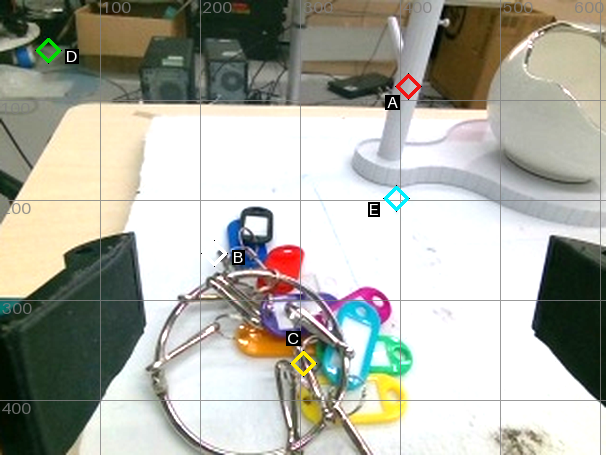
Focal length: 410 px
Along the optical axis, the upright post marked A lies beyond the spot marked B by 0.052 m.
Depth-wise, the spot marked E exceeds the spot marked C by 0.138 m.
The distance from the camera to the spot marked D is 2.462 m.
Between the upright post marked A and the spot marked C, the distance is 0.218 m.
